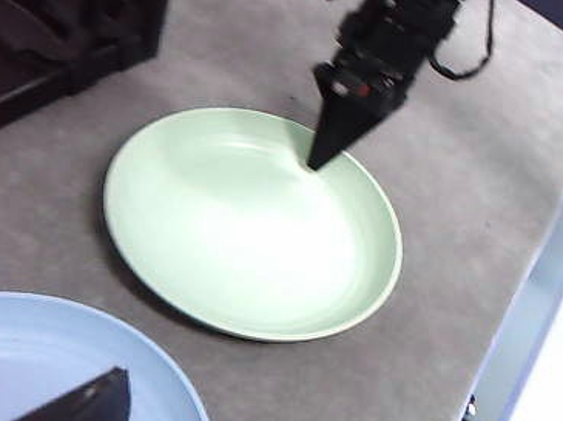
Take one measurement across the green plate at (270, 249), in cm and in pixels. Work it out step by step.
Real size: about 20.1 cm
Opposite edges: (125, 144), (380, 306)
Size in the image = sqrt((380 - 125)^2 + (306 - 144)^2) = 302 px
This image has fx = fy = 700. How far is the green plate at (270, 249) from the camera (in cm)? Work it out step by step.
Depth = focal length * real size / size in the image = 700 * 20.1 / 302 = 46.6 cm
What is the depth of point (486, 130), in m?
0.680
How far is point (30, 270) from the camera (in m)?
0.410
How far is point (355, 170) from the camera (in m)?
0.542
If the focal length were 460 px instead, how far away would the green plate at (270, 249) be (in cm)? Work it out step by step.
Depth = focal length * real size / size in the image = 460 * 20.1 / 302 = 30.6 cm
